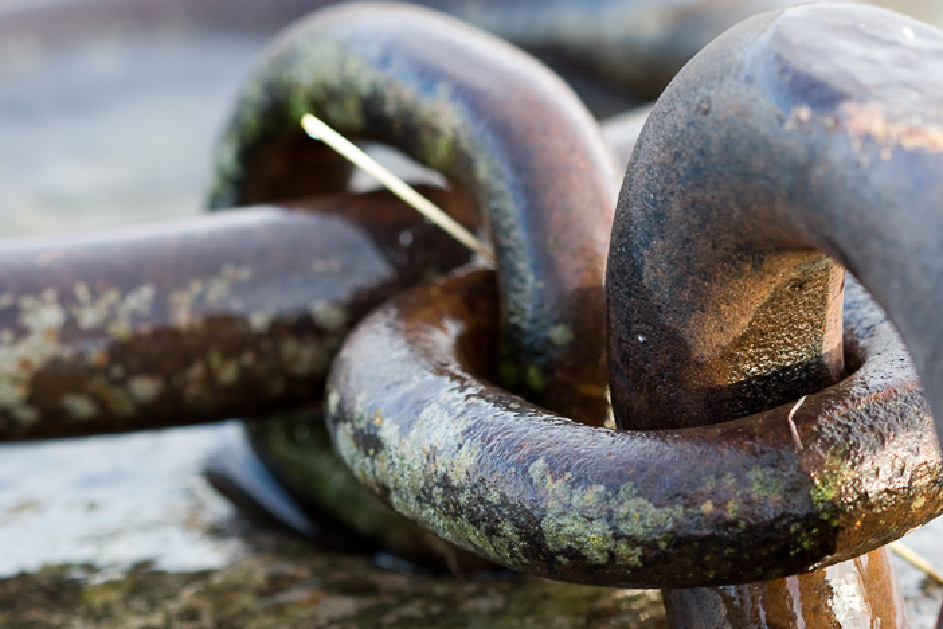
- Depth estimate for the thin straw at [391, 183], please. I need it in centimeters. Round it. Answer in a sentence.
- In camera coordinates, the thin straw at [391, 183] has a depth of 50cm.
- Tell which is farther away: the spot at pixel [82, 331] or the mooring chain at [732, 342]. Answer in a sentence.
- Of the spot at pixel [82, 331] and the mooring chain at [732, 342], the more remote from the camera is the spot at pixel [82, 331].
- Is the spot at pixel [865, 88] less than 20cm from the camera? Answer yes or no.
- No.
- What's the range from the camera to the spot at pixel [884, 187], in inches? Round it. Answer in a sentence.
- Measured from the camera, the spot at pixel [884, 187] is 13in away.
